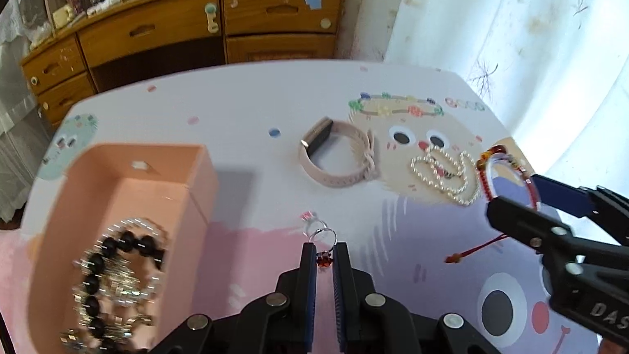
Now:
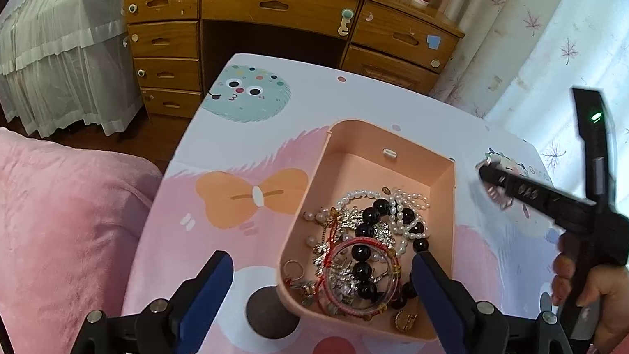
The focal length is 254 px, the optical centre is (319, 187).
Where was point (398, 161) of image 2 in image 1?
[158, 170]
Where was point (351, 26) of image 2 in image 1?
[220, 19]
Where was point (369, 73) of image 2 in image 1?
[256, 60]
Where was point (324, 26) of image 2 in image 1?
[194, 31]
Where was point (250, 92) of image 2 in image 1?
[68, 145]
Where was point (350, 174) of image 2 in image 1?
[117, 204]
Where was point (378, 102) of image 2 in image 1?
[183, 97]
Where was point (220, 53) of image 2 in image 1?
hidden
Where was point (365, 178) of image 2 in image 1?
[131, 204]
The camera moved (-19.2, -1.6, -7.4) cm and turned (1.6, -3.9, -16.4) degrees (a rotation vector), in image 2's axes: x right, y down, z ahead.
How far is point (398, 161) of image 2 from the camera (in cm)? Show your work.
Match in image 1: (158, 170)
Lens distortion: too large to triangulate
Depth ≈ 25.5 cm
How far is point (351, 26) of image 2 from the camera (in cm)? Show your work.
Match in image 1: (220, 19)
Lens distortion: too large to triangulate
Depth ≈ 64.4 cm
